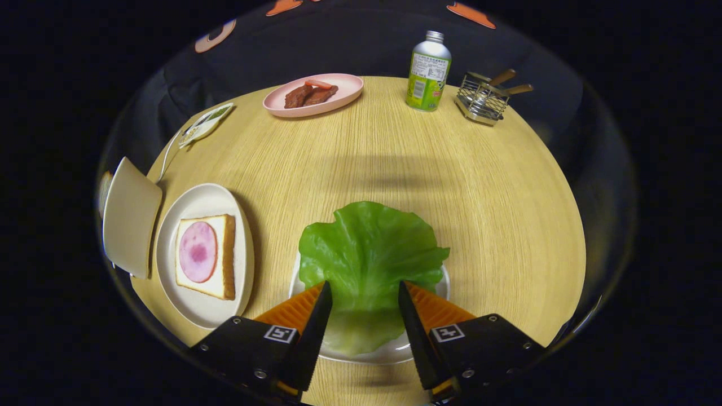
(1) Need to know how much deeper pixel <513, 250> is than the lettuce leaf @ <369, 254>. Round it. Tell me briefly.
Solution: My estimate is 2 cm.
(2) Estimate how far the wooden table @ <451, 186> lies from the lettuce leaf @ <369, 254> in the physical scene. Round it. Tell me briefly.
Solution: It comes to 13 cm.
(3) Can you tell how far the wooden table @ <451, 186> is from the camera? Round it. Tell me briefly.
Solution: Maybe 20 cm.
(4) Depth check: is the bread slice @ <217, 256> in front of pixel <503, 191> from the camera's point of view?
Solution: yes
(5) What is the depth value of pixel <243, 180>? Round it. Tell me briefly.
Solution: 21 cm.
